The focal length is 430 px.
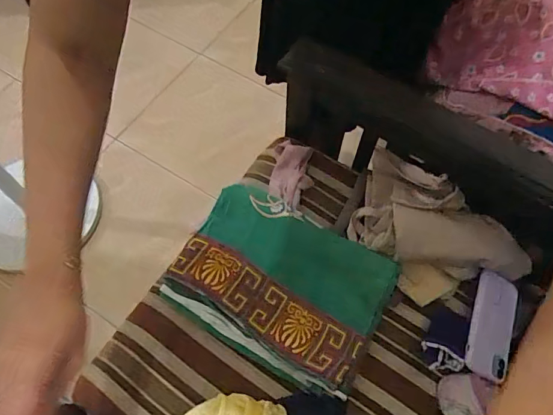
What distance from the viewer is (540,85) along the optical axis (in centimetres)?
64.3

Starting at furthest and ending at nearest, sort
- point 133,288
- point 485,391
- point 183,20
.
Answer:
point 183,20 → point 133,288 → point 485,391

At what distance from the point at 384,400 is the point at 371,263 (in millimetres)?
188

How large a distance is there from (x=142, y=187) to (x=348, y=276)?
2.488 feet

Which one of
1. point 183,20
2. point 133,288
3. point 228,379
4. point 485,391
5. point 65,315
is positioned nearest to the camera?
point 65,315

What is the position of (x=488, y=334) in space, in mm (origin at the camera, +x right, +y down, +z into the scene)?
(305, 182, 603)

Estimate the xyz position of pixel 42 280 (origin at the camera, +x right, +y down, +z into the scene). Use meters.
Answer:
(-0.184, 0.058, 0.345)

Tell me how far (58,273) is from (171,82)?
1.05 meters

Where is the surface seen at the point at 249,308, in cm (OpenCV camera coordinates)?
(-3.8, 14.5, 61.7)

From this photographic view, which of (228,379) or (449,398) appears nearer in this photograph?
(449,398)

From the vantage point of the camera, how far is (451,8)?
705 millimetres

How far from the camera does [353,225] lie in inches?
26.03

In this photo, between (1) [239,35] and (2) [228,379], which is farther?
(1) [239,35]

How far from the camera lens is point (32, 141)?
37.2 centimetres

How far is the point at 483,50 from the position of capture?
26.55 inches

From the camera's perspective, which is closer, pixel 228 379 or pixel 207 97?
pixel 228 379

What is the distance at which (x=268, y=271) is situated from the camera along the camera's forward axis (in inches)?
25.37

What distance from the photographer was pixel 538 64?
0.64 m

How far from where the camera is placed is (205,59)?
4.499ft

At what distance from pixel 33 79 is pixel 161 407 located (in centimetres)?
42.6

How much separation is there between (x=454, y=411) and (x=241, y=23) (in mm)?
1284

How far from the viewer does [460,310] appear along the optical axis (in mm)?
625

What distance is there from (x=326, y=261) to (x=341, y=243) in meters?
0.04
